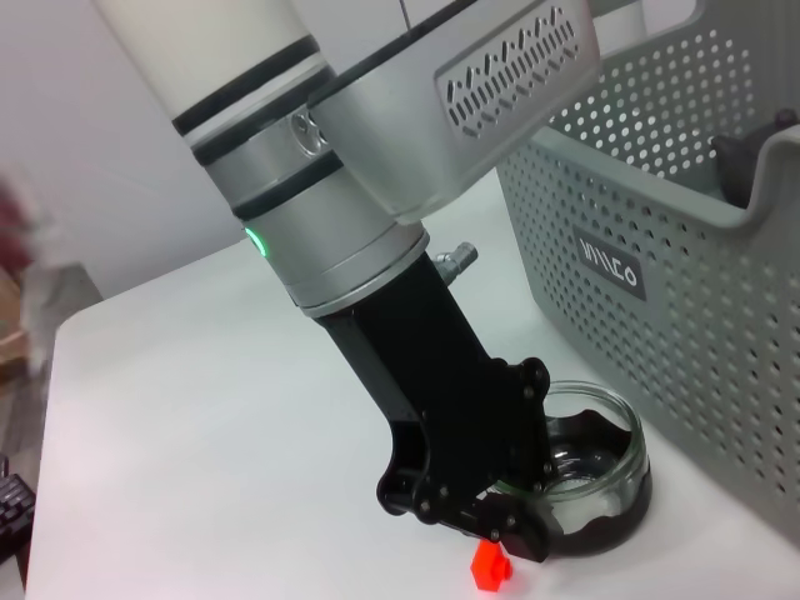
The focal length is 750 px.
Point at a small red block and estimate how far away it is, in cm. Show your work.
Location: (490, 563)
Endpoints: (472, 561), (511, 574)
Size in the image = sqrt((511 - 472)**2 + (574 - 561)**2) = 41 px
Real size ~ 1.9 cm
Distance = focal length * real size / size in the image = 750 * 1.9 / 41 = 34.8 cm
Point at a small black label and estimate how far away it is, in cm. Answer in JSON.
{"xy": [613, 263], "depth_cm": 33.3}
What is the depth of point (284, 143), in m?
0.24
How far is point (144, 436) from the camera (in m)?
0.53
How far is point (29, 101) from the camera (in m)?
0.69
